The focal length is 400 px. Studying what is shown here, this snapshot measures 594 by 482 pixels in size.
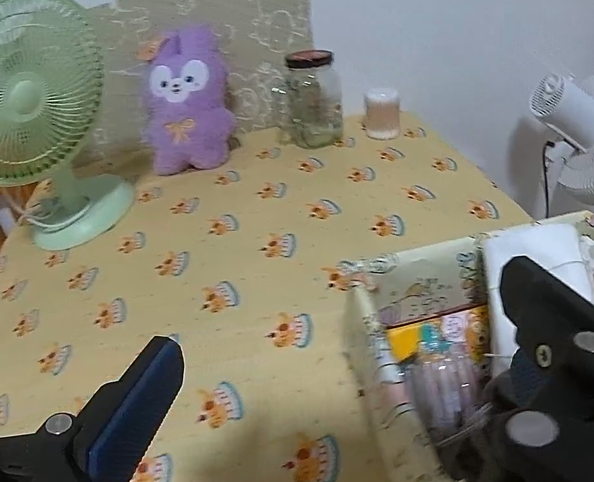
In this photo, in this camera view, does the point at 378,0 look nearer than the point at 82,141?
No

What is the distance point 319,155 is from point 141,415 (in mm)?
519

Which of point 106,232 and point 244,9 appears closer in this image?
point 106,232

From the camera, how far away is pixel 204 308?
357 mm

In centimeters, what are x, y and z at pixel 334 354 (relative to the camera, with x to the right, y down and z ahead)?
(2.8, 8.9, 30.0)

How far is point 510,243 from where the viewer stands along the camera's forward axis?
0.21 metres

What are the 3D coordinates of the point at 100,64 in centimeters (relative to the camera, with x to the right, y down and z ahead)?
(-23.1, -19.7, 38.4)

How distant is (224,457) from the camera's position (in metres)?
0.24

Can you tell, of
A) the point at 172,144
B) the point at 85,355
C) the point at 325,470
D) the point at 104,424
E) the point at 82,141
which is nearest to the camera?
the point at 104,424

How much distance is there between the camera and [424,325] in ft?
0.79

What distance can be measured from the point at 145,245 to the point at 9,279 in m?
0.21

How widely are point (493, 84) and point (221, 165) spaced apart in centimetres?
56.3

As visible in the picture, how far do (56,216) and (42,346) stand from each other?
0.22 m

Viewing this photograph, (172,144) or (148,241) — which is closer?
(148,241)

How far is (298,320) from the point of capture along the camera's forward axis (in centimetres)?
33.4

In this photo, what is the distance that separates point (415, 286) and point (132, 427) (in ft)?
0.64

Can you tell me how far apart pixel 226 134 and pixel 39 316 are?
1.197 feet

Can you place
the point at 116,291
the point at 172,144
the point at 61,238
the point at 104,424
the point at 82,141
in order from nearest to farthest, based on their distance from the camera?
the point at 104,424 < the point at 116,291 < the point at 82,141 < the point at 61,238 < the point at 172,144

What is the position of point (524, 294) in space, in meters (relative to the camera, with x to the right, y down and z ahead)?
(0.059, 0.015, 0.091)

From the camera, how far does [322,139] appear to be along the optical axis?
0.59 meters

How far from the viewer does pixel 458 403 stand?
20.2cm

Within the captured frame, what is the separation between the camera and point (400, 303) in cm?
24.7

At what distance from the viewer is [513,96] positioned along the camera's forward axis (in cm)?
71.5
